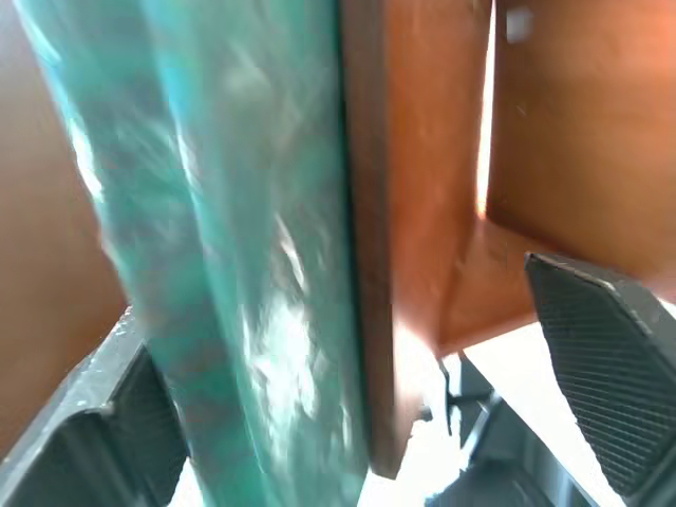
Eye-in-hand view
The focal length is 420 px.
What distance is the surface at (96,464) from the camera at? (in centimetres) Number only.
6
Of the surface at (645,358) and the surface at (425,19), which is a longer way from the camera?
surface at (425,19)
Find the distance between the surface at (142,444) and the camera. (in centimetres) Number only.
7
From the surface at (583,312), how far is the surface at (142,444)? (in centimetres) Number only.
8
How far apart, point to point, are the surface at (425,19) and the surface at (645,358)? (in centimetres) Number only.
8
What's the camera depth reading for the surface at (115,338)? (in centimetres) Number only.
7
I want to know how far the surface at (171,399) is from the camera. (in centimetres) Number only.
7
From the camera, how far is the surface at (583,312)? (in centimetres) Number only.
8
